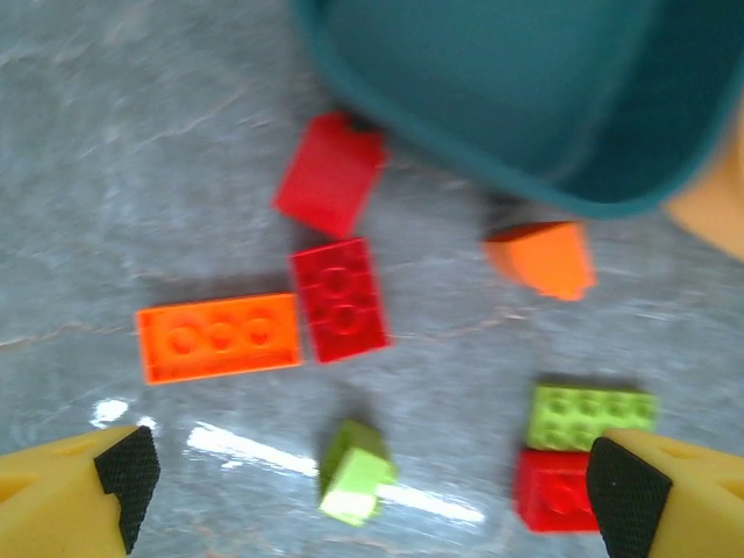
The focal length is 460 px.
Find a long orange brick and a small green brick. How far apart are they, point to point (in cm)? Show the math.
Long orange brick: pixel (217, 336), depth: about 19.3 cm
Small green brick: pixel (355, 473), depth: about 18.8 cm
Offset across the image: about 8.1 cm
Depth offset = 19.3 - 18.8 = 0.5 cm
Straight-line distance = sqrt(offset across the image^2 + depth offset^2) = sqrt(8.1^2 + 0.5^2) = 8.1 cm
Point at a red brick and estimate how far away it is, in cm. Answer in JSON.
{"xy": [338, 299], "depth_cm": 19.0}
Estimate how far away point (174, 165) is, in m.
0.195
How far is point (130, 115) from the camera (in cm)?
19.1
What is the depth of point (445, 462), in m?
0.227
